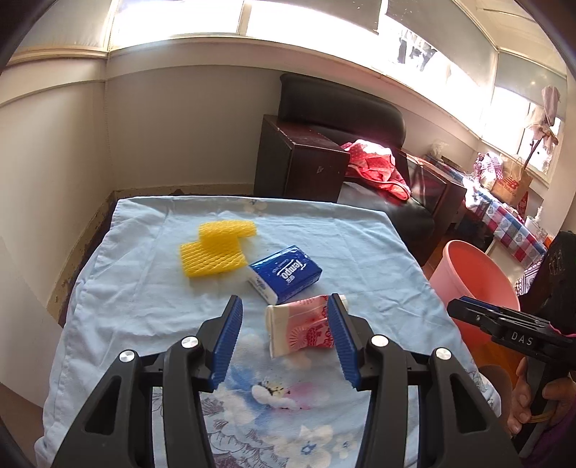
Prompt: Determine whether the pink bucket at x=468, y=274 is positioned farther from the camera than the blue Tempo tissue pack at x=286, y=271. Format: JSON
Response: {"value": true}

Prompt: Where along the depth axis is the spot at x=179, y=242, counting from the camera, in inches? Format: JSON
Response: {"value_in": 11.5}

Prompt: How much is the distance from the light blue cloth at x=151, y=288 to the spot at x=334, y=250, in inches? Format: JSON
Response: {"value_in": 10.4}

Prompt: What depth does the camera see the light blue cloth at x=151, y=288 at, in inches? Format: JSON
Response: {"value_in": 8.8}

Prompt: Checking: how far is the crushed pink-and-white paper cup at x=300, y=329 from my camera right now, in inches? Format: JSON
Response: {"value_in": 7.6}

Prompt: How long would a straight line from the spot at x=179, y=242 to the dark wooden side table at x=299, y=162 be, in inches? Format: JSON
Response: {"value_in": 16.7}

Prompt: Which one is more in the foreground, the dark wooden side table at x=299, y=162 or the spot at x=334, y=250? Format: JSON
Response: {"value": "spot at x=334, y=250"}

